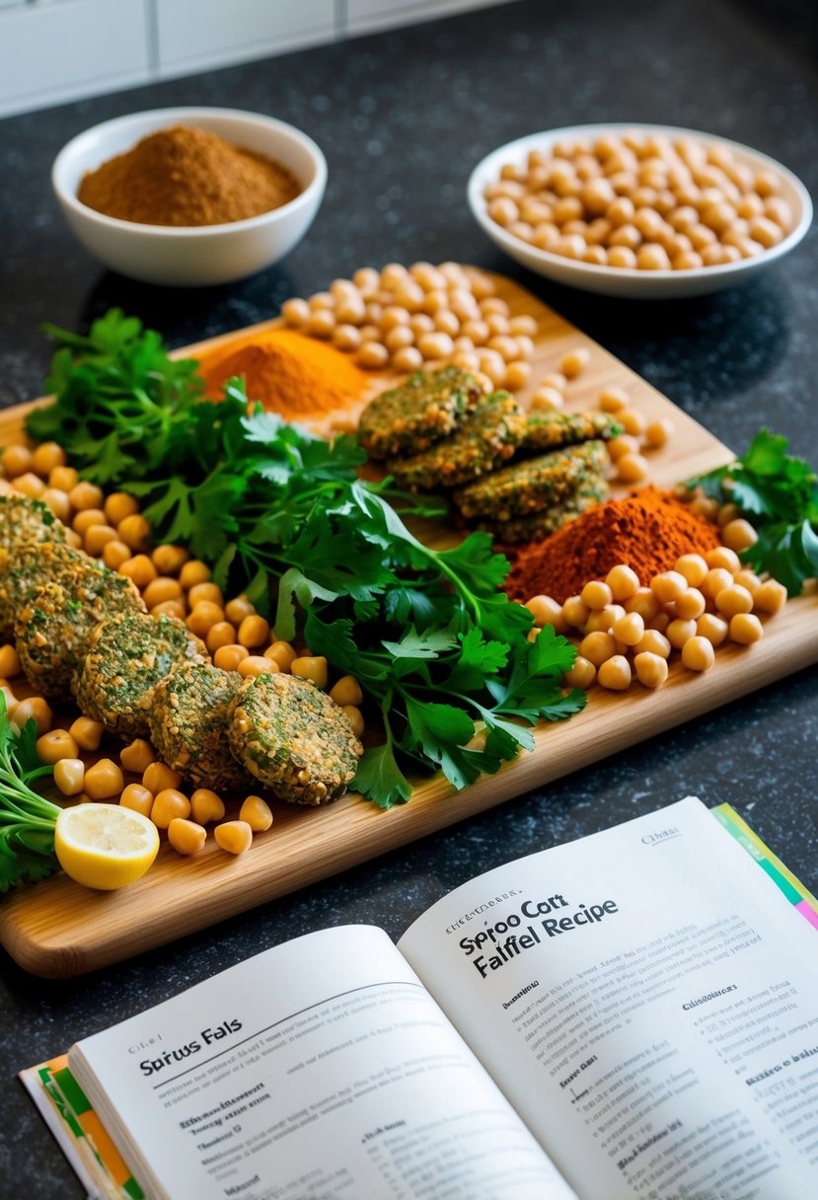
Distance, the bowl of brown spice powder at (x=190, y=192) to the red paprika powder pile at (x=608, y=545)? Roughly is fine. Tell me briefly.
Roughly 29 centimetres in a straight line.

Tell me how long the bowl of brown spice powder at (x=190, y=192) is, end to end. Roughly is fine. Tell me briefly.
Probably 13 centimetres.

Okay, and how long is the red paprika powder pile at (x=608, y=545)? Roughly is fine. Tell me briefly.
Looks like 9 centimetres.

